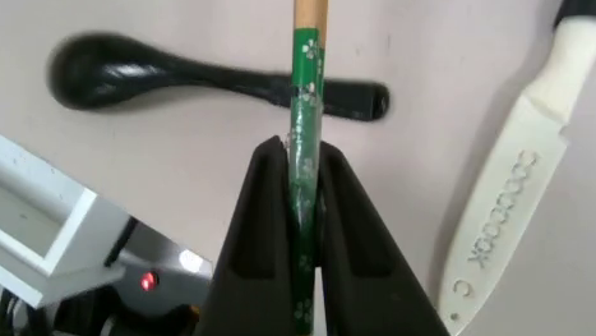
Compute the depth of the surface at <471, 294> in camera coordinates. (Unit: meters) 0.182 m.
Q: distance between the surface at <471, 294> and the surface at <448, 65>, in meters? 0.102 m.
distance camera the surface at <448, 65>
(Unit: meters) 0.195 m.
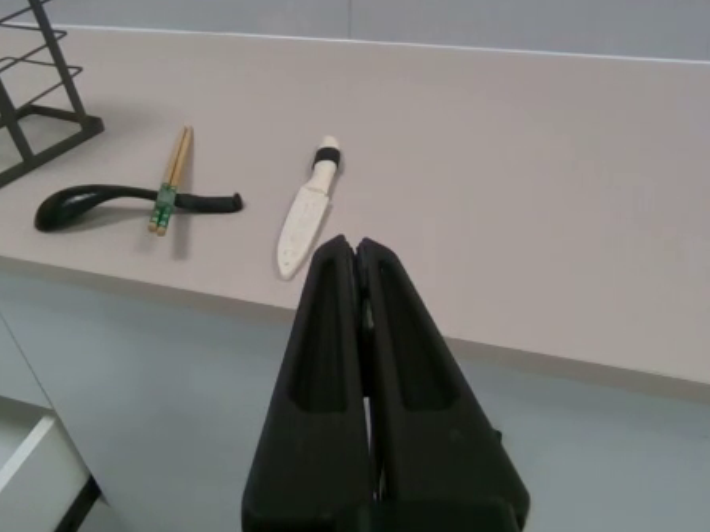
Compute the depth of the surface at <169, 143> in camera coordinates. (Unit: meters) 0.497 m.
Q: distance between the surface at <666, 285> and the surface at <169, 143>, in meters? 0.438 m.
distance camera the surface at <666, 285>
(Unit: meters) 0.367 m.
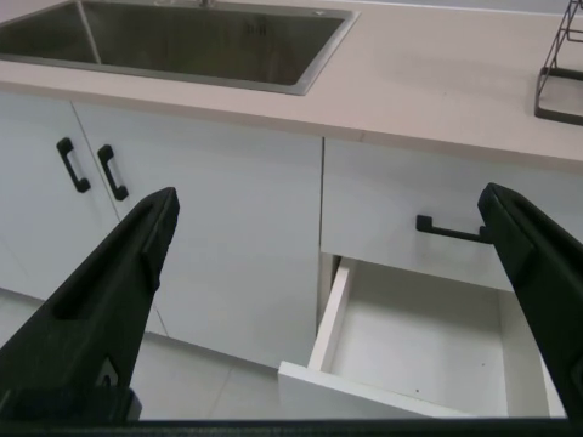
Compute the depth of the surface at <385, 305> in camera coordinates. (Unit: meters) 0.764 m.
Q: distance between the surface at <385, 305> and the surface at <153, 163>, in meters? 0.487 m.
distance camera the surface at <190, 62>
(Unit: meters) 0.966 m.
